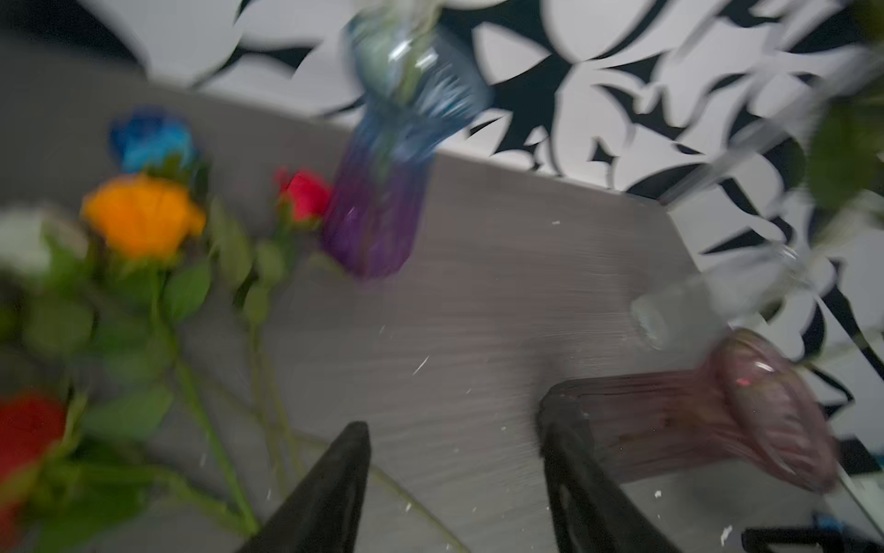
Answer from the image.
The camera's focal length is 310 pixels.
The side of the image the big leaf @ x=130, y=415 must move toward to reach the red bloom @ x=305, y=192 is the right.
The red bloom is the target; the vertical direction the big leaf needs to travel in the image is up.
